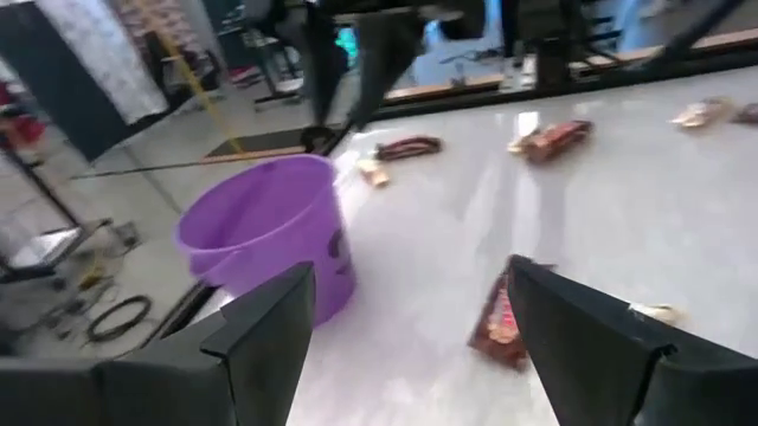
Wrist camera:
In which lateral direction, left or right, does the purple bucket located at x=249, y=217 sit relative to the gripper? left
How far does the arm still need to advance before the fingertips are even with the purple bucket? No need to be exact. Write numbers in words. twenty-seven centimetres
